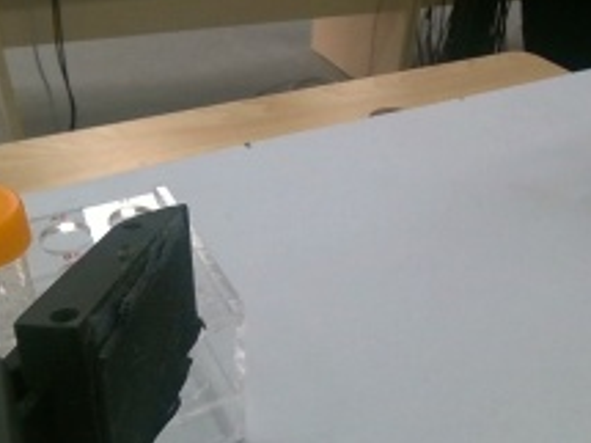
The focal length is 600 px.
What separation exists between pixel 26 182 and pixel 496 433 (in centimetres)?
32.6

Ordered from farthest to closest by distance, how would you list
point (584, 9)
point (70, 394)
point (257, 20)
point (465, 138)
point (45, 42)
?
1. point (257, 20)
2. point (45, 42)
3. point (584, 9)
4. point (465, 138)
5. point (70, 394)

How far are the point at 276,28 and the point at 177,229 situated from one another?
262.8cm

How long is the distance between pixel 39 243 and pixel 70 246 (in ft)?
0.035

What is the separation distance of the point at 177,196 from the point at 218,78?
6.062 ft

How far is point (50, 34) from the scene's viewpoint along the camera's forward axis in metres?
1.426

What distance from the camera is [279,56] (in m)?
2.329

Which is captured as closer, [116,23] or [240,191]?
[240,191]

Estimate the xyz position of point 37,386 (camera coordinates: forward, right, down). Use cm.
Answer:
(6.8, -2.9, 1.8)

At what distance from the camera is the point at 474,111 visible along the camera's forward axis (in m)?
0.483

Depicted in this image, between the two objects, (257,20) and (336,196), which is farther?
(257,20)

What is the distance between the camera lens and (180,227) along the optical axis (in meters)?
0.094

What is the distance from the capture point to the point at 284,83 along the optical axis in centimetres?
212.7

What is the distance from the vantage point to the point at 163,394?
8.6 cm

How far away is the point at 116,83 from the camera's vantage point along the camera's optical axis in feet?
6.721

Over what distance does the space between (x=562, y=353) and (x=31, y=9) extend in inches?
55.94

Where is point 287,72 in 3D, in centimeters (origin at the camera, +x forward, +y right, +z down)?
(220.5, -2.5, -54.2)

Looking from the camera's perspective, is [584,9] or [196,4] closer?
[584,9]

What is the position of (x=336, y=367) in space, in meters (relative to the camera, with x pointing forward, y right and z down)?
(0.265, 0.019, 0.065)

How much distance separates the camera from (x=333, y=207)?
36.4 centimetres

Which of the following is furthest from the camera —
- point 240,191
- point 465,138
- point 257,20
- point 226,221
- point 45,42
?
point 257,20

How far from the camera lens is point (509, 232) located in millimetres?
352

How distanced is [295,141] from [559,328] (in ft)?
0.717
